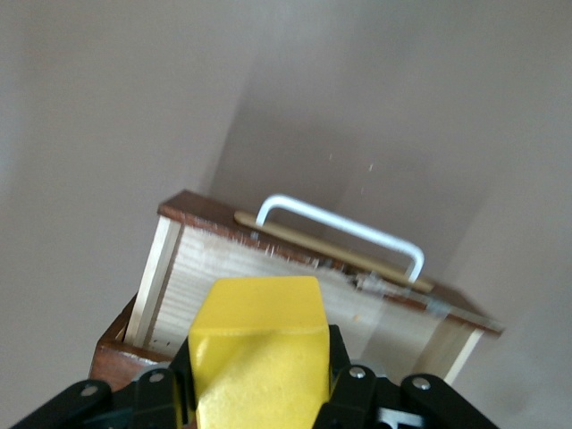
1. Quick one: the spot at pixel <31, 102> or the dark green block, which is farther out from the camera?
no dark green block in view
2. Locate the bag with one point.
no bag in view
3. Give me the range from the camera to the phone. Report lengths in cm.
not in view
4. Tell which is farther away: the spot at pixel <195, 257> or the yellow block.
spot at pixel <195, 257>
